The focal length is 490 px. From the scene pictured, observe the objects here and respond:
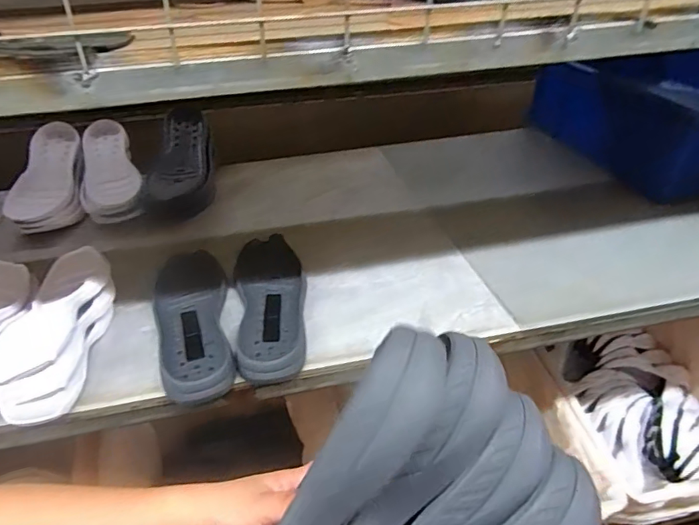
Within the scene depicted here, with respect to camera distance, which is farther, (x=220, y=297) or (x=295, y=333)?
(x=220, y=297)

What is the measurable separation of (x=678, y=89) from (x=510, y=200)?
1.088ft

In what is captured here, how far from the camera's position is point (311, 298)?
72.7cm

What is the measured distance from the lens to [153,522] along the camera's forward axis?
0.349m

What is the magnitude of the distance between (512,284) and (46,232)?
796mm

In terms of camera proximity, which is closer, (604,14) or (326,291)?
(604,14)

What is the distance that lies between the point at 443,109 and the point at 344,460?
6.240 ft

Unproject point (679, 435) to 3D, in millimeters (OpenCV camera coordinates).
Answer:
(733, 387, 1163)

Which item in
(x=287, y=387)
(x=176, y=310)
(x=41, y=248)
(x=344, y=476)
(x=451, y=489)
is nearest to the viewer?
(x=344, y=476)

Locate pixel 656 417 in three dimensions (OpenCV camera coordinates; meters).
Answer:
(0.710, 0.359, 1.207)

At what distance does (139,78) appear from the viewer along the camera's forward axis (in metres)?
0.371

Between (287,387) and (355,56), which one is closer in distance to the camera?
(355,56)

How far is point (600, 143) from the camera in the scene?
101.8 cm

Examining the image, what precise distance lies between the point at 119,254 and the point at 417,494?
2.321ft

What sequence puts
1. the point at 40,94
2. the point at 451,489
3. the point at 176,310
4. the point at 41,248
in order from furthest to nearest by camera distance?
the point at 41,248 > the point at 176,310 > the point at 40,94 > the point at 451,489

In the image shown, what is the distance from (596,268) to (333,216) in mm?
441

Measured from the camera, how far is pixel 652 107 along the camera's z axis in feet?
3.107

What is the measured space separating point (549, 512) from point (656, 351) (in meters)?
1.250

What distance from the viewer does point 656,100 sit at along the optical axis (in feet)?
3.083

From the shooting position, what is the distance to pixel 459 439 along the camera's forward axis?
27.5 centimetres

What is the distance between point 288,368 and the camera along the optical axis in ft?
1.904

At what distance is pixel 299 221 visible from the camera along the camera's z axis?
91.0 cm

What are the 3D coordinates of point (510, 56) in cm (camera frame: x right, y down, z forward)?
(14.0, -18.1, 44.5)
